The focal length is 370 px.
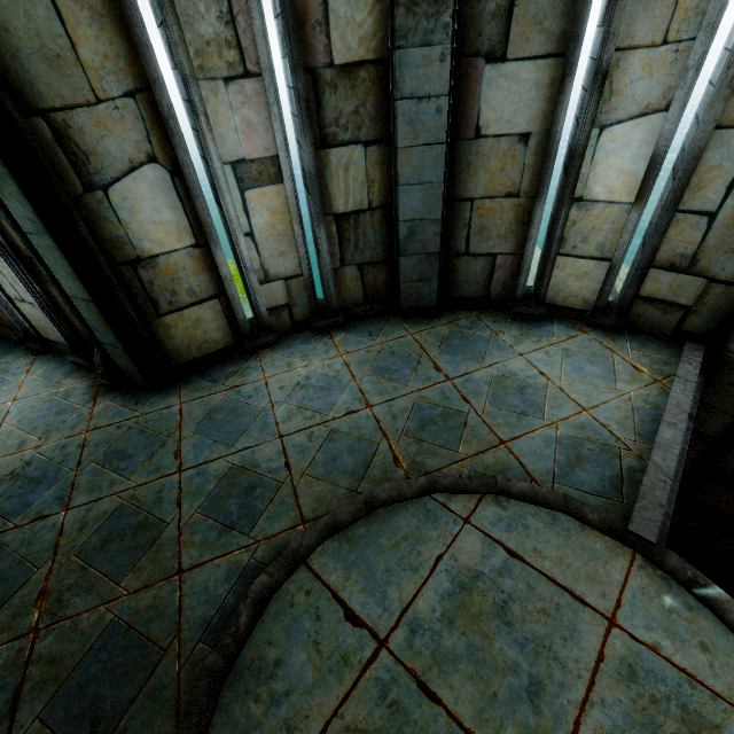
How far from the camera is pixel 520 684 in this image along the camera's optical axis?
2100 millimetres

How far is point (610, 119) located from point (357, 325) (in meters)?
3.31

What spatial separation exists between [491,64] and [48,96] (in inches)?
140

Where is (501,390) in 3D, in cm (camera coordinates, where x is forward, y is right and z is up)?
(384, 141, -25)

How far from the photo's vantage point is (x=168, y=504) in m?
3.14

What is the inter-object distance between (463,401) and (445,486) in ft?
3.35

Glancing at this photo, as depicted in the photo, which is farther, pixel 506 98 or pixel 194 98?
pixel 506 98

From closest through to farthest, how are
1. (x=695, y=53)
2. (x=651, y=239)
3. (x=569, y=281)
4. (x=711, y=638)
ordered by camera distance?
(x=711, y=638) < (x=695, y=53) < (x=651, y=239) < (x=569, y=281)

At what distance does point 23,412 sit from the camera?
13.6 feet

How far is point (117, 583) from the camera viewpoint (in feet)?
8.80

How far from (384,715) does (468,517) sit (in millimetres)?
1308

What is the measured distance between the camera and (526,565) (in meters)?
2.56

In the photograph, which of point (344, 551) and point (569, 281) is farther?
point (569, 281)

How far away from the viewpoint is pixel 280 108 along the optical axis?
11.1ft

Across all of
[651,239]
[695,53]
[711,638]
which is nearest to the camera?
[711,638]

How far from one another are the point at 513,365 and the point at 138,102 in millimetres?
4226

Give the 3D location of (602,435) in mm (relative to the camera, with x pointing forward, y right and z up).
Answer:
(3326, 2136, -618)

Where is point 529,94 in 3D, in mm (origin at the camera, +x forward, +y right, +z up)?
(3398, 1503, 2522)

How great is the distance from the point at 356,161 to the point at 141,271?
2.41 metres

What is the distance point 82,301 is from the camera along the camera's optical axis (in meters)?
3.54

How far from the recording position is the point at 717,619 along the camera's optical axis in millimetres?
2254

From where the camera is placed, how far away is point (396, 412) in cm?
372

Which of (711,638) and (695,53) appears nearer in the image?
(711,638)
